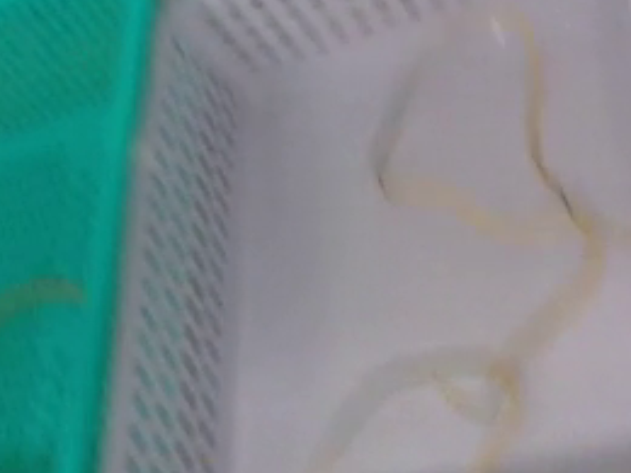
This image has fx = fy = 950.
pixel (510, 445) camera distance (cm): 40
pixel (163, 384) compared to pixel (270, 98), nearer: pixel (163, 384)
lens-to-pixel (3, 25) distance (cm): 60
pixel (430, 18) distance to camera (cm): 52
